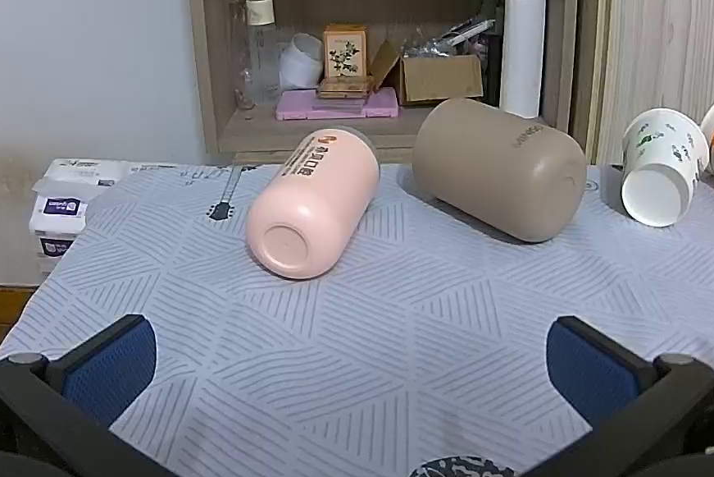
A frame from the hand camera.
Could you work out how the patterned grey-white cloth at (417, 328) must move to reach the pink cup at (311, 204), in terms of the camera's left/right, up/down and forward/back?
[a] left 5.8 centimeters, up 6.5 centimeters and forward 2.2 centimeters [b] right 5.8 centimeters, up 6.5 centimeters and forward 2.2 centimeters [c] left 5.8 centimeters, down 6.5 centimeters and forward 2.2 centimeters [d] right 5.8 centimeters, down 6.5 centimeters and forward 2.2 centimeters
[a]
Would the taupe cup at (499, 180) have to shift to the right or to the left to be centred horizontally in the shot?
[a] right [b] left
[b]
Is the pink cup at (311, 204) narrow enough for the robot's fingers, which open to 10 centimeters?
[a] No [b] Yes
[b]
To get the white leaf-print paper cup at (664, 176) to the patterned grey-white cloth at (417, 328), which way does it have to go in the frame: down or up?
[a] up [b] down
[b]
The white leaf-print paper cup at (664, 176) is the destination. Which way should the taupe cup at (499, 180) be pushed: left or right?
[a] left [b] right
[b]
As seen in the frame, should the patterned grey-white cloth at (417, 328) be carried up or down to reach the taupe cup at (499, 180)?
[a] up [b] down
[a]
